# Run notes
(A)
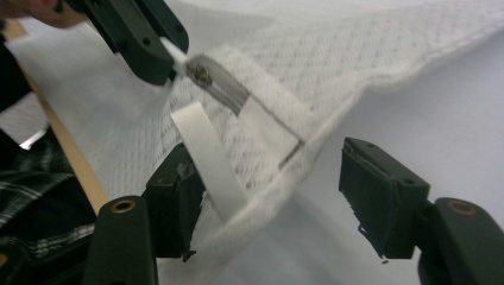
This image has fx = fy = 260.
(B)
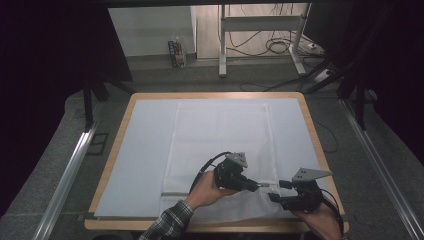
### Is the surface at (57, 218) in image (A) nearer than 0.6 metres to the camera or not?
yes

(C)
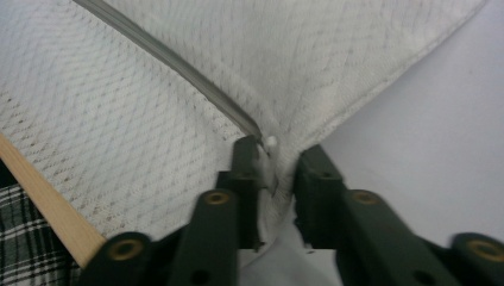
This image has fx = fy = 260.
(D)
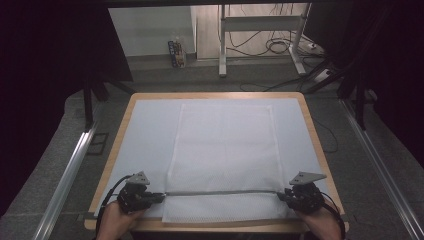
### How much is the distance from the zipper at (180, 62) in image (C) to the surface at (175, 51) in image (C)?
0.009 metres

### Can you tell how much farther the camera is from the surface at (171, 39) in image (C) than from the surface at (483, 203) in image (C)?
0.041 metres

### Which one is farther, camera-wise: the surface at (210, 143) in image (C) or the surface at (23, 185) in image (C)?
the surface at (23, 185) in image (C)

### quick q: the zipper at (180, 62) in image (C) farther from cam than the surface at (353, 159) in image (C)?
yes

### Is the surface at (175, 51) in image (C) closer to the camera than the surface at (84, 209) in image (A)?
yes

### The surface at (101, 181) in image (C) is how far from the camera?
0.131 metres

